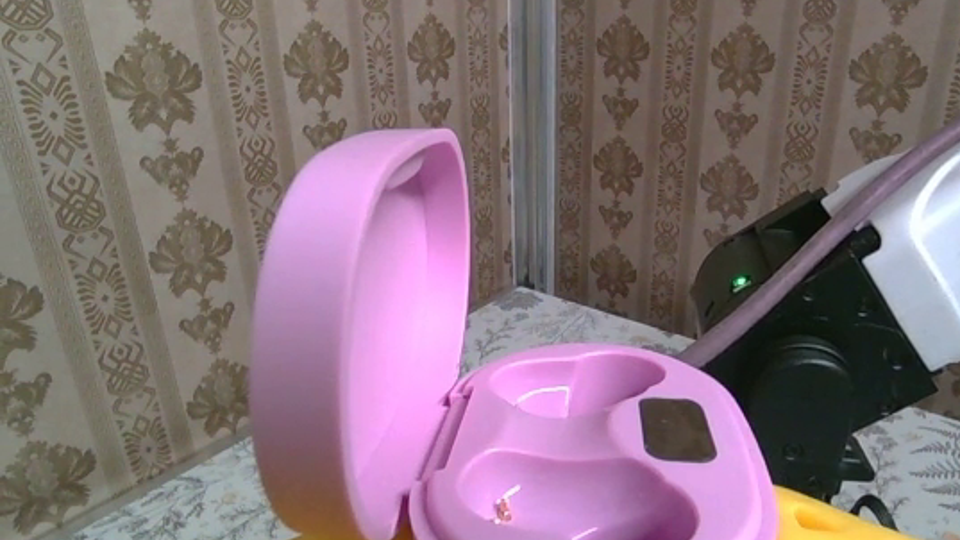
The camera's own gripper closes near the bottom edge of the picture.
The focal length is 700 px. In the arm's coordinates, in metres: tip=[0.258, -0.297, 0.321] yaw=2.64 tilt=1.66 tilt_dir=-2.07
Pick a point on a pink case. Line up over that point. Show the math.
Pink case: at (608, 467)
Spot straight below the gripper: (591, 526)
Offset right in the picture ≈ 0.002 m
Offset up in the picture ≈ -0.009 m, after correcting for the viewing angle (in raw pixels, the point is above the landing spot)
Picture right, in the arm's axes = (cos(yaw), sin(yaw)) = (cos(2.64), sin(2.64)) = (-0.877, 0.481)
Picture up, in the arm's axes = (-sin(yaw), cos(yaw)) = (-0.481, -0.877)
Move = offset right * picture right + offset up * picture up = 0.002 * (-0.877, 0.481) + (-0.009) * (-0.481, -0.877) = (0.003, 0.009) m
New position = tip + move = (0.258, -0.297) + (0.003, 0.009) = (0.261, -0.288) m
Length of the move = sqrt(0.003^2 + 0.009^2) = 0.009 m
Lined up before moving (within 0.02 m)? 0.009 < 0.02, so yes
